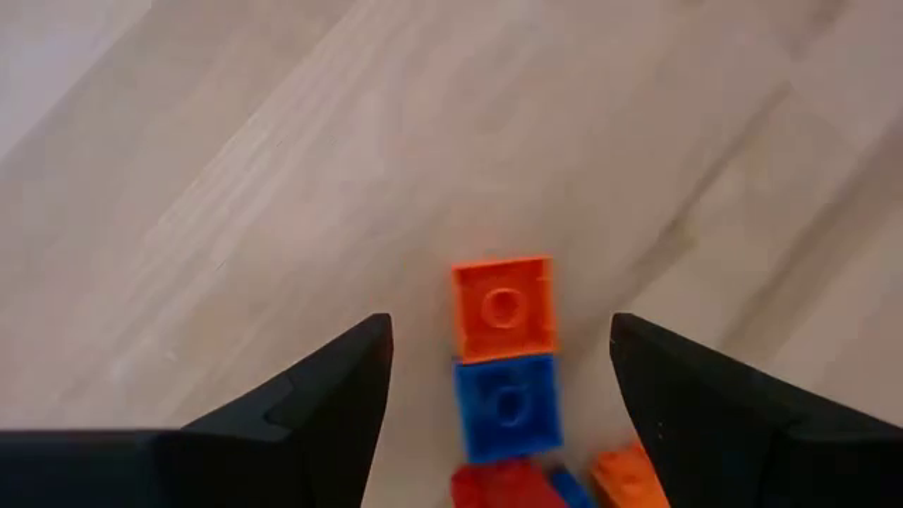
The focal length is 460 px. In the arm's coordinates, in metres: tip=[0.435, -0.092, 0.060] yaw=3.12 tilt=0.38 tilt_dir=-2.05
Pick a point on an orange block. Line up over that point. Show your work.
Orange block: at (502, 288)
Going straight down, the gripper lands at: (460, 312)
Offset right in the image ~ 0.015 m
Offset up in the image ~ 0.007 m
Image right, in the arm's axes = (cos(yaw), sin(yaw)) = (cos(3.12), sin(3.12)) = (-1.000, 0.022)
Image up, in the arm's axes = (-sin(yaw), cos(yaw)) = (-0.022, -1.000)
Move = offset right * image right + offset up * image up = 0.015 * (-1.000, 0.022) + 0.007 * (-0.022, -1.000) = (-0.015, -0.007) m
Goal = tip + move = (0.435, -0.092) + (-0.015, -0.007) = (0.420, -0.099) m
Distance to move = sqrt((-0.015)**2 + (-0.007)**2) = 0.017 m
Lined up before the move (within 0.02 m)? 0.017 < 0.02, so yes
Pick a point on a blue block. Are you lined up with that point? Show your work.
Blue block: at (505, 387)
Going straight down, the gripper lands at: (460, 312)
Offset right in the image ~ 0.015 m
Offset up in the image ~ -0.026 m
Image right, in the arm's axes = (cos(yaw), sin(yaw)) = (cos(3.12), sin(3.12)) = (-1.000, 0.022)
Image up, in the arm's axes = (-sin(yaw), cos(yaw)) = (-0.022, -1.000)
Move = offset right * image right + offset up * image up = 0.015 * (-1.000, 0.022) + (-0.026) * (-0.022, -1.000) = (-0.014, 0.026) m
Goal = tip + move = (0.435, -0.092) + (-0.014, 0.026) = (0.421, -0.066) m
Distance to move = sqrt((-0.014)**2 + 0.026**2) = 0.030 m
Lined up (within 0.02 m)? 0.030 >= 0.02, so no
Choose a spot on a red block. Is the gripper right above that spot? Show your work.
Red block: at (505, 484)
Going straight down, the gripper lands at: (460, 312)
Offset right in the image ~ 0.016 m
Offset up in the image ~ -0.063 m
Image right, in the arm's axes = (cos(yaw), sin(yaw)) = (cos(3.12), sin(3.12)) = (-1.000, 0.022)
Image up, in the arm's axes = (-sin(yaw), cos(yaw)) = (-0.022, -1.000)
Move = offset right * image right + offset up * image up = 0.016 * (-1.000, 0.022) + (-0.063) * (-0.022, -1.000) = (-0.015, 0.063) m
Goal = tip + move = (0.435, -0.092) + (-0.015, 0.063) = (0.420, -0.029) m
Distance to move = sqrt((-0.015)**2 + 0.063**2) = 0.065 m
Lined up (within 0.02 m)? 0.065 >= 0.02, so no
